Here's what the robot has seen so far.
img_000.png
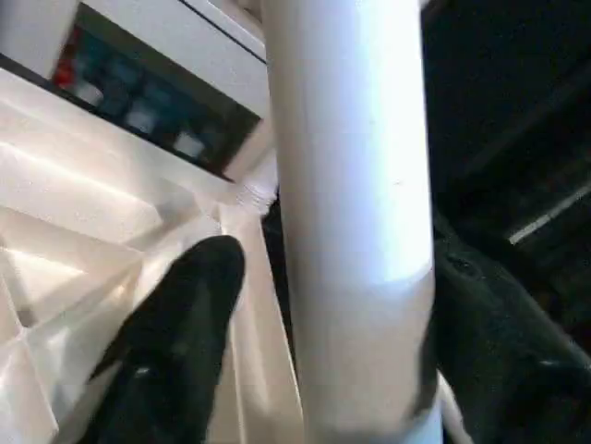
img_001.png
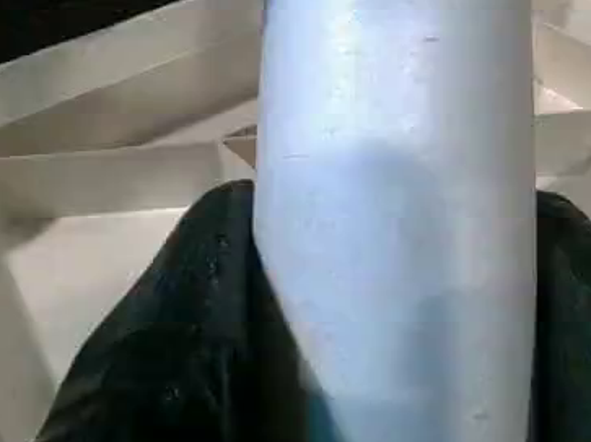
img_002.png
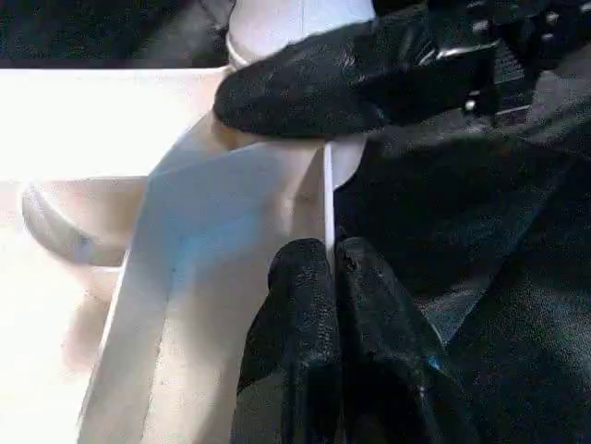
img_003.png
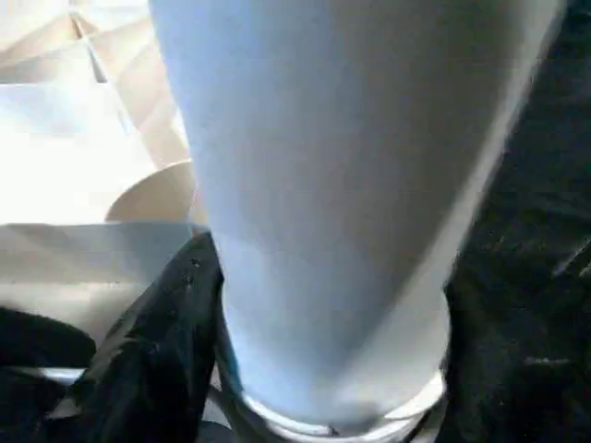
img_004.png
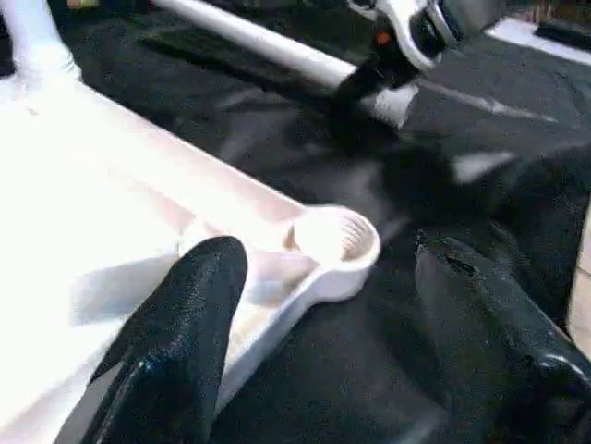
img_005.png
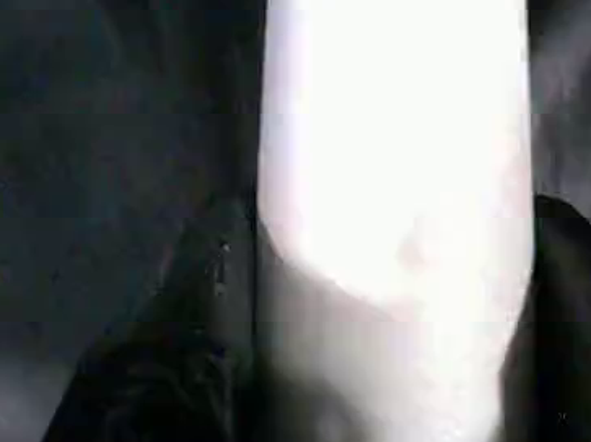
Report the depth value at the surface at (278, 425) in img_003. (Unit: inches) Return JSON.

{"value_in": 3.1}

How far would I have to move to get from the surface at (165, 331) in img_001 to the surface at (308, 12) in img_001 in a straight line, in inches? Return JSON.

{"value_in": 1.8}

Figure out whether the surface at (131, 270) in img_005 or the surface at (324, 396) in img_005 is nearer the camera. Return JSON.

{"value": "surface at (324, 396) in img_005"}

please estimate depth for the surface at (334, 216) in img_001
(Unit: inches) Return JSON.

{"value_in": 3.2}

